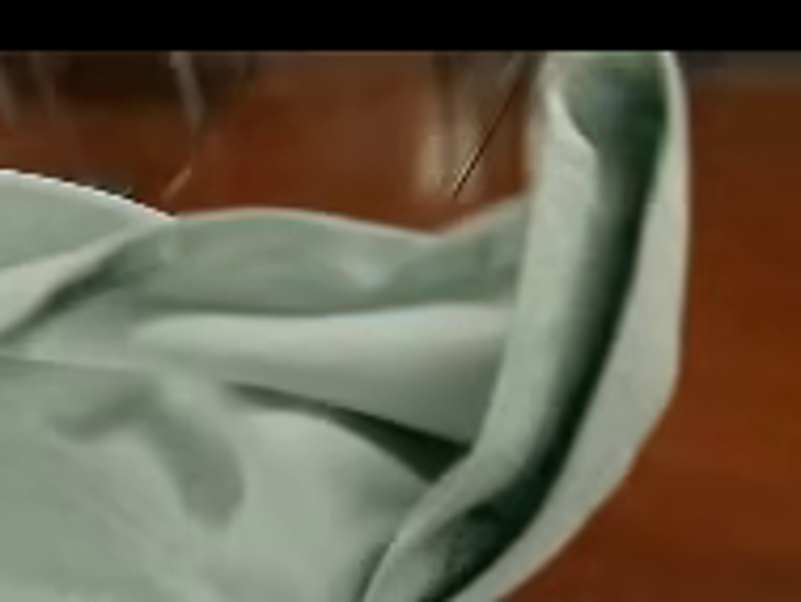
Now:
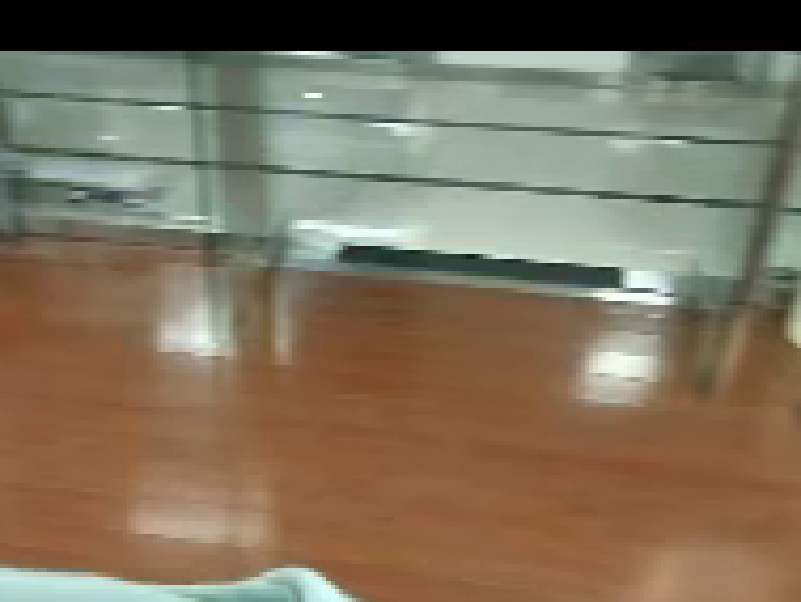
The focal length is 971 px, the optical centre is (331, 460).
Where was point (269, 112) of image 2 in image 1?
out of view
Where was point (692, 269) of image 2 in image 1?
out of view
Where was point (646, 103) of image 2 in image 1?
out of view
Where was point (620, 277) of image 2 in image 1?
out of view
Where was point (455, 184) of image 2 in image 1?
out of view
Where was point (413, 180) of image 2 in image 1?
out of view
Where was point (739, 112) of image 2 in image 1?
out of view
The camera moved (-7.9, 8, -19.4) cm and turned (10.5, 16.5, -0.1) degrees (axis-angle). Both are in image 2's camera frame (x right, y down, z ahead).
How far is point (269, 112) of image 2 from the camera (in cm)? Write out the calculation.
Same point in image 1: out of view, so can't triangulate
Depth ≈ 137.6 cm
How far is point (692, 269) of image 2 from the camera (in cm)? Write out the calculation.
Same point in image 1: out of view, so can't triangulate
Depth ≈ 134.4 cm
